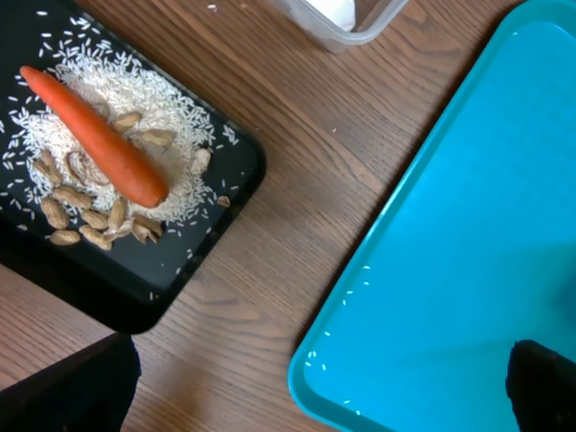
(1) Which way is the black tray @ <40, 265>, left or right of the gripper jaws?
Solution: left
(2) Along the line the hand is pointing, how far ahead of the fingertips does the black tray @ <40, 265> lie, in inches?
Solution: 7.3 in
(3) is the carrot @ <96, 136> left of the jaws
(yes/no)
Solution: yes
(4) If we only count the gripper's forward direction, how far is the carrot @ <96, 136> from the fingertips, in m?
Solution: 0.203 m
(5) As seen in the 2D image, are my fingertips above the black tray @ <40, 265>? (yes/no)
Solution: no
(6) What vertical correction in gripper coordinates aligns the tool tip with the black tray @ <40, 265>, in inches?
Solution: down 3.8 in
